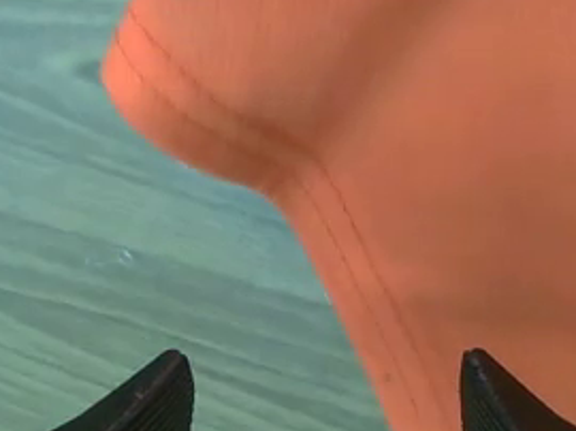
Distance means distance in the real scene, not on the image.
direct distance the spot at pixel (519, 67)–the spot at pixel (470, 357): 5 cm
lens-to-spot at pixel (120, 169) distance: 21 cm
additional distance the spot at pixel (470, 357) beyond the spot at pixel (152, 404): 2 cm
